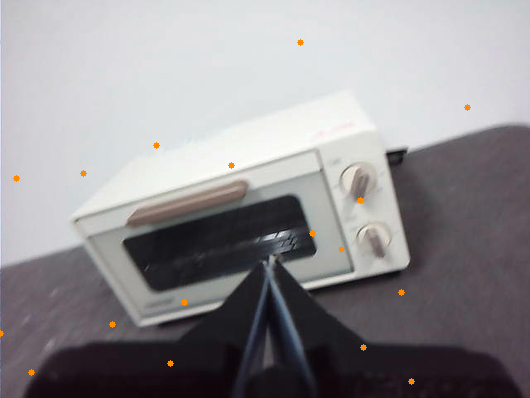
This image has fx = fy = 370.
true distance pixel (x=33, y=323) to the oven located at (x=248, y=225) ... 18.8 inches
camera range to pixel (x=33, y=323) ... 25.4 inches
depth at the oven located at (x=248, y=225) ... 16.9 inches
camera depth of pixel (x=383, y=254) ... 16.6 inches
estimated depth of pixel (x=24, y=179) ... 33.4 inches
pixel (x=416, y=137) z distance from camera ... 31.2 inches
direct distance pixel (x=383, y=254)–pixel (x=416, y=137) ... 18.0 inches
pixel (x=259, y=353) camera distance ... 4.1 inches
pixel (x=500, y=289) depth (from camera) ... 15.8 inches
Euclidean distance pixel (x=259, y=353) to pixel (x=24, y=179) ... 36.6 inches
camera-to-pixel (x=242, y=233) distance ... 17.1 inches
